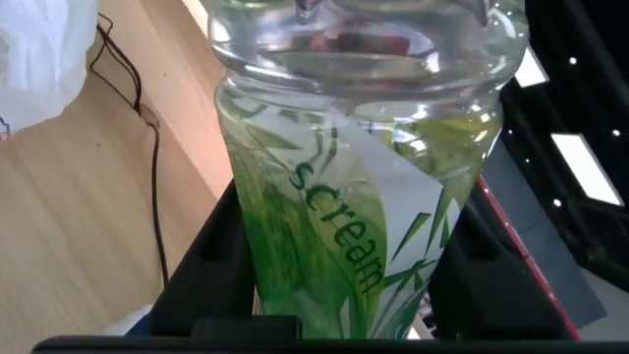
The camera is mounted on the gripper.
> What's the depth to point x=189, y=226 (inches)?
about 16.4 in
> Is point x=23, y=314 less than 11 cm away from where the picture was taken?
no
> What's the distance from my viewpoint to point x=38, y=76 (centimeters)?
about 21.9 cm
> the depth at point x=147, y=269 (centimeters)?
about 31.3 cm
